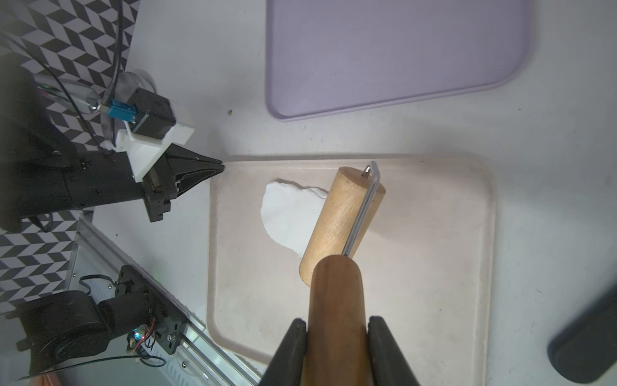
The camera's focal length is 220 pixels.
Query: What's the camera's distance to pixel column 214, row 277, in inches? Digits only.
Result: 14.1
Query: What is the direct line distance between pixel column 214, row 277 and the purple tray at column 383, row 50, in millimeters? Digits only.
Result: 394
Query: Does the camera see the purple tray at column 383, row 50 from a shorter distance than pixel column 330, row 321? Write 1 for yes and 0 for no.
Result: 0
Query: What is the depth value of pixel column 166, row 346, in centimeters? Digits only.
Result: 38.7
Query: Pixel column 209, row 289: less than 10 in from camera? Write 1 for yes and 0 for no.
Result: 0
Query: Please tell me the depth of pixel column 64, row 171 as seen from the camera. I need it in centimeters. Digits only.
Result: 22.6
